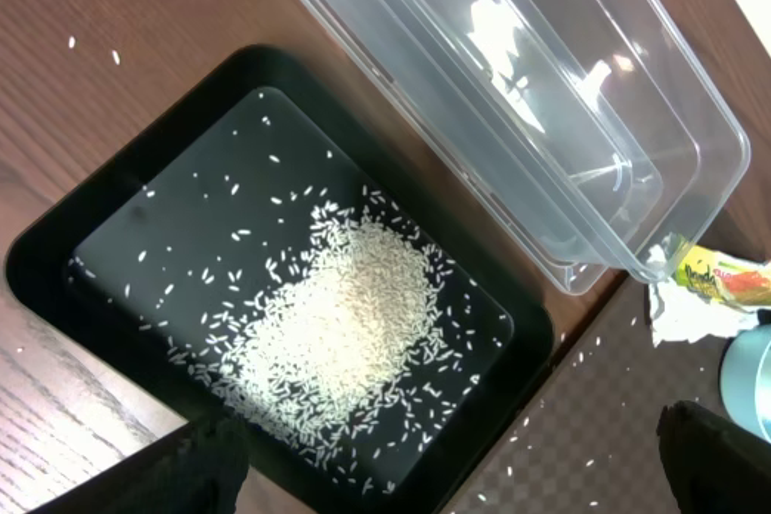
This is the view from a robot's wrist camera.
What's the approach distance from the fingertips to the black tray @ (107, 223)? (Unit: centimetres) 18.1 centimetres
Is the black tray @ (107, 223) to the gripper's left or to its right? left
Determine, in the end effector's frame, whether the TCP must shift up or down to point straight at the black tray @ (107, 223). down
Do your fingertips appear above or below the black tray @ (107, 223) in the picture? below
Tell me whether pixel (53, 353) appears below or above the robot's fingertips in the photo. above
